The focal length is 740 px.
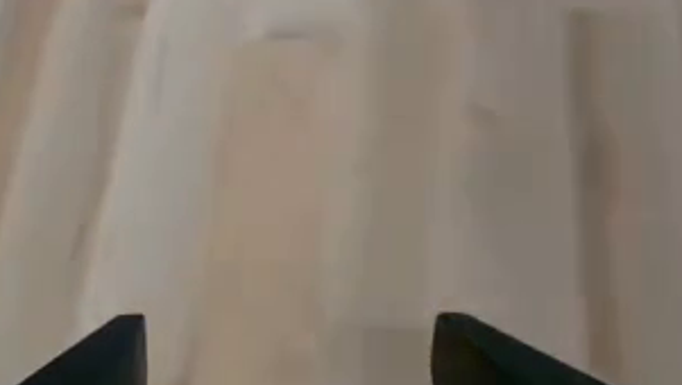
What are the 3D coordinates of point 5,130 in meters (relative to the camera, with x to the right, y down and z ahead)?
(-0.146, -0.027, 0.306)

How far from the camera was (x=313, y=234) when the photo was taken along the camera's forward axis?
0.912ft

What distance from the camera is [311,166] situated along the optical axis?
0.291m

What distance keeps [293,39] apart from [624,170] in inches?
5.48

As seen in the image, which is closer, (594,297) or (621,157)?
(594,297)

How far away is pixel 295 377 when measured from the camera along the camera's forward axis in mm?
254

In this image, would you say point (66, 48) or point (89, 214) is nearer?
point (89, 214)

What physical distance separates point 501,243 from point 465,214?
0.055 ft

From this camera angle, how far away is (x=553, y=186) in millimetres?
281

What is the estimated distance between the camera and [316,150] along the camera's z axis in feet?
0.964

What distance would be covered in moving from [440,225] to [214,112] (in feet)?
0.338

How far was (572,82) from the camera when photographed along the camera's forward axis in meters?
0.301

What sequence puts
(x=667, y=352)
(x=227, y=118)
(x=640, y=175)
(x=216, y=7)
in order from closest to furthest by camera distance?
(x=667, y=352) → (x=640, y=175) → (x=227, y=118) → (x=216, y=7)

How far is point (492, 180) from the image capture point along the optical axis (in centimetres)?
28.4

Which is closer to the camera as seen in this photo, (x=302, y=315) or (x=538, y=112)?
(x=302, y=315)

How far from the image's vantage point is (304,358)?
0.844 ft

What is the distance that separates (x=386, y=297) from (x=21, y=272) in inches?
5.57

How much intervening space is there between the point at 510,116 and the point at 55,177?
7.20 inches

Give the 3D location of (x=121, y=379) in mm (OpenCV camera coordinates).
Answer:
(-26, 22, 82)

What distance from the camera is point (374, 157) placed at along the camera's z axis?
0.291 metres

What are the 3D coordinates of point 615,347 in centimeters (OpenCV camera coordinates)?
(8.9, 5.1, 25.5)

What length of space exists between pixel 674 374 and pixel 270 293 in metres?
0.135

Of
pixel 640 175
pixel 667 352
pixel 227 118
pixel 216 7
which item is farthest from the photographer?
pixel 216 7
